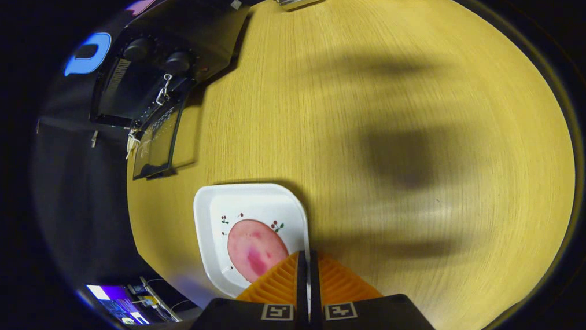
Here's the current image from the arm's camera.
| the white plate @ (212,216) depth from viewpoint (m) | 0.21 |
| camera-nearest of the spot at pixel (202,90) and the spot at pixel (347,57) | spot at pixel (347,57) |
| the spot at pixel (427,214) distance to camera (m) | 0.11 |
